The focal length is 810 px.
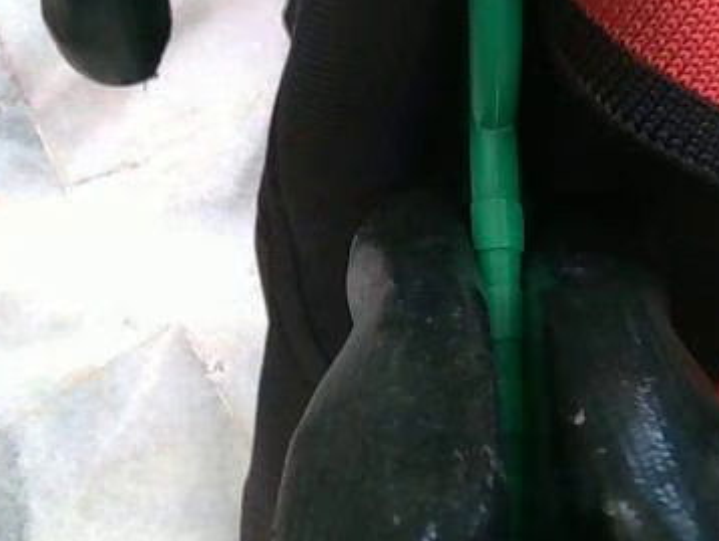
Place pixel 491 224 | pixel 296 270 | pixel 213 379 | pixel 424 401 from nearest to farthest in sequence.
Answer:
1. pixel 424 401
2. pixel 491 224
3. pixel 296 270
4. pixel 213 379

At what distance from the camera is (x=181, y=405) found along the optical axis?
809 mm

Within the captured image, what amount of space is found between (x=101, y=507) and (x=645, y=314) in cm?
77.9

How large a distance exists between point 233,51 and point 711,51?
915 mm

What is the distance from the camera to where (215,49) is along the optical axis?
936 millimetres

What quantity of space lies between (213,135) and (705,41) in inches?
34.07

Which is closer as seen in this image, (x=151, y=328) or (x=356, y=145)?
(x=356, y=145)

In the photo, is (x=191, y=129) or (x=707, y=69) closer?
(x=707, y=69)

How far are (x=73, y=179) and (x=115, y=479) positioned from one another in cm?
31.7

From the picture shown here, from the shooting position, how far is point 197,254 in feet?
2.833

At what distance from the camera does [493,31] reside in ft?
0.266

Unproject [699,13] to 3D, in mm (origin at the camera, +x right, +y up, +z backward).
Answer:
(31, 24, -70)

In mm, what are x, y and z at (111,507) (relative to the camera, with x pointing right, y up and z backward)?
(-226, -217, -772)

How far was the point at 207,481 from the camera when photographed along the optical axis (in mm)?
784

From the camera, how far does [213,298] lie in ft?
2.785

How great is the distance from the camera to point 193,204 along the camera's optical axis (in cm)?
88.1

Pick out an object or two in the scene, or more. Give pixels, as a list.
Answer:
- green hanger (495,103)

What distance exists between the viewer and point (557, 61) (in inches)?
3.09
